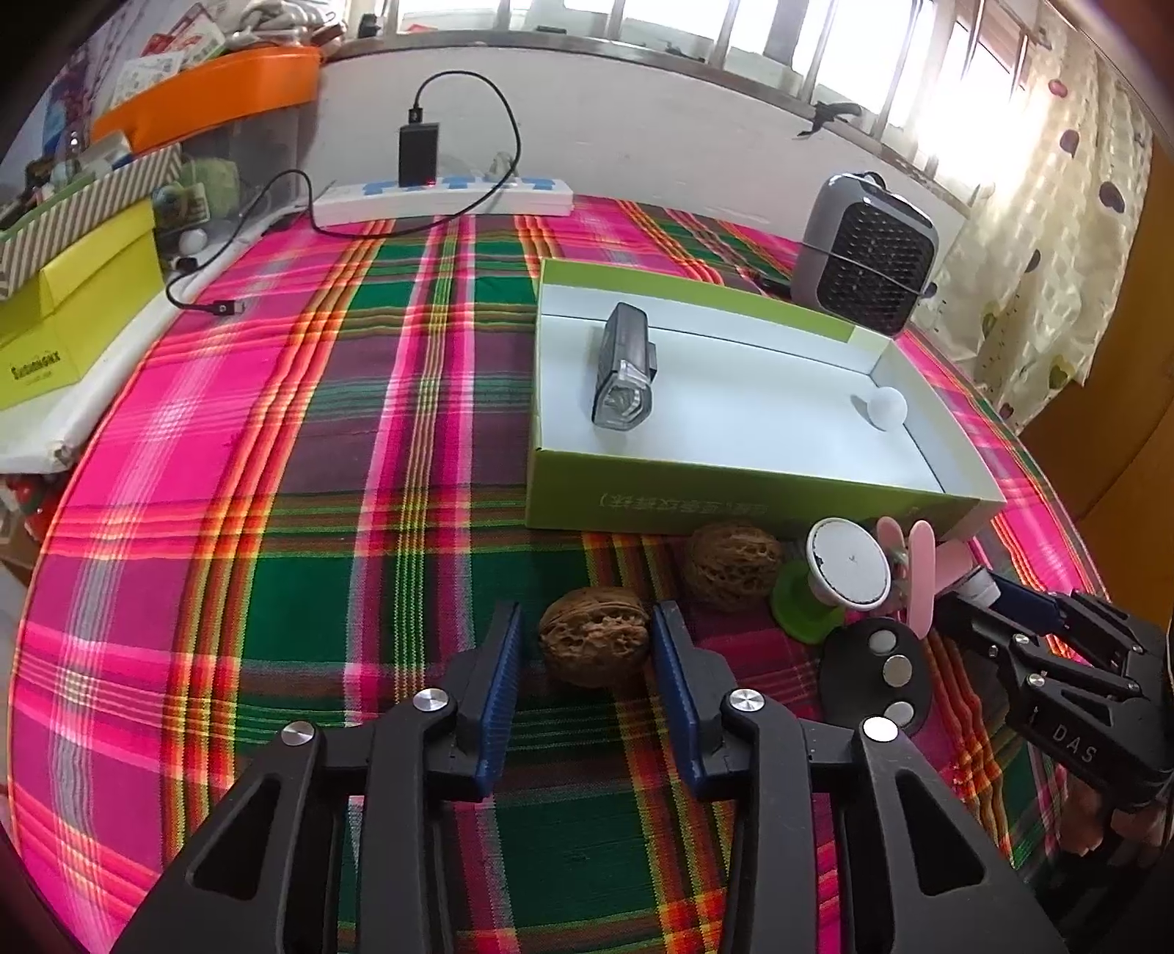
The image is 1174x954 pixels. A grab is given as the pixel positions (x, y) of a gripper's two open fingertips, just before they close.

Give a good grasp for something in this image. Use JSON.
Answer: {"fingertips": [[569, 368], [662, 383]]}

